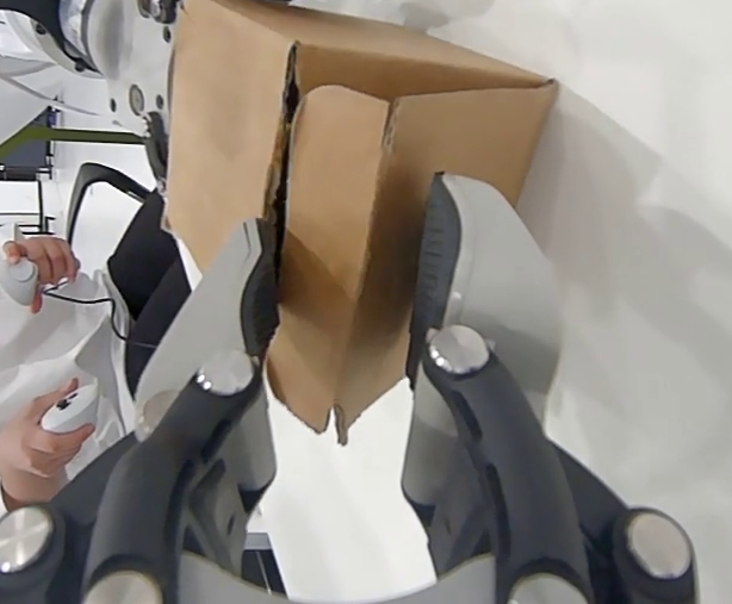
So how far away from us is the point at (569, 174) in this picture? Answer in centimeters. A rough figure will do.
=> The camera is 15 centimeters from the point at (569, 174).
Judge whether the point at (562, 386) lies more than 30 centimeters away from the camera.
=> No
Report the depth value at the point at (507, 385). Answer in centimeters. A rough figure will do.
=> About 8 centimeters.
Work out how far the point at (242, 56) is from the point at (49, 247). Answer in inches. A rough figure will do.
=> Close to 30 inches.
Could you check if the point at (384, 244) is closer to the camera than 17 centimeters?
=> Yes
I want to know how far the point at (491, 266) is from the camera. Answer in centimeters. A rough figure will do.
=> 9 centimeters, roughly.
